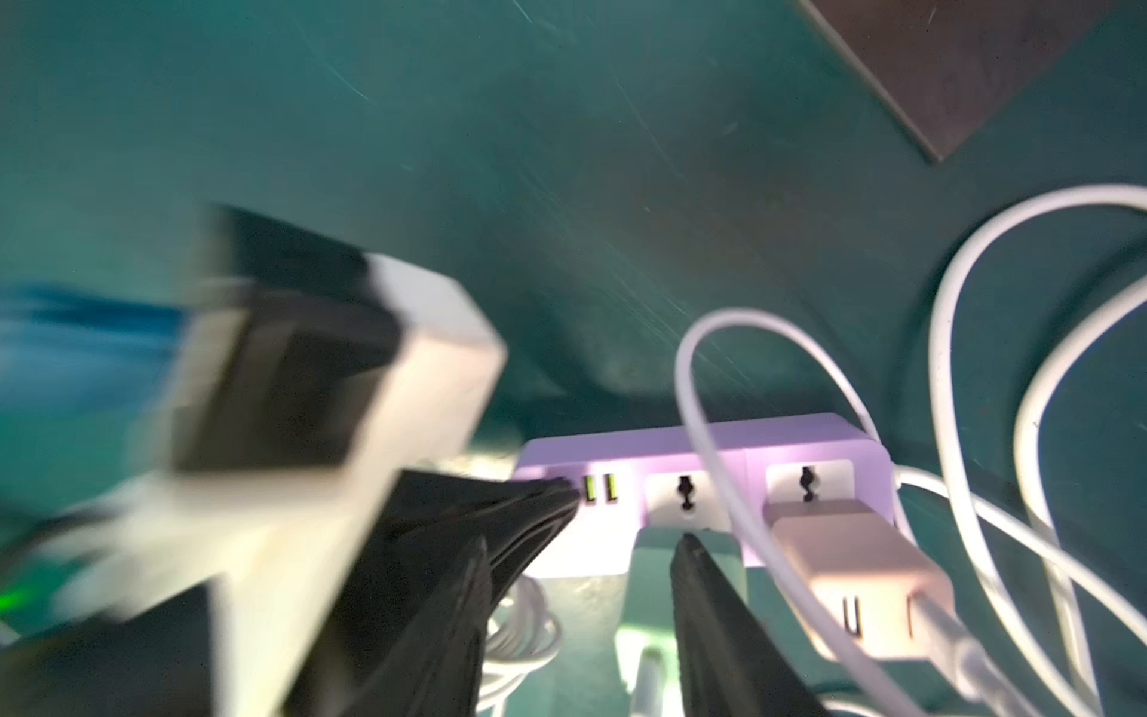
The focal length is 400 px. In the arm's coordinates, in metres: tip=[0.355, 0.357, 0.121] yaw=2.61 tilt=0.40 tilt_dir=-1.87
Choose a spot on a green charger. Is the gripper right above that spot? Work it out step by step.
Green charger: pixel (653, 558)
Going straight down, the gripper lands at: (606, 429)
Offset right in the image ≈ 0.018 m
Offset up in the image ≈ -0.025 m
Image right, in the arm's axes = (cos(yaw), sin(yaw)) = (cos(2.61), sin(2.61)) = (-0.862, 0.507)
Image up, in the arm's axes = (-sin(yaw), cos(yaw)) = (-0.507, -0.862)
Move = offset right * image right + offset up * image up = 0.018 * (-0.862, 0.507) + (-0.025) * (-0.507, -0.862) = (-0.003, 0.031) m
New position = tip + move = (0.355, 0.357) + (-0.003, 0.031) = (0.352, 0.388) m
Distance to move = sqrt((-0.003)^2 + 0.031^2) = 0.031 m
Lined up (within 0.02 m)? 0.031 >= 0.02, so no
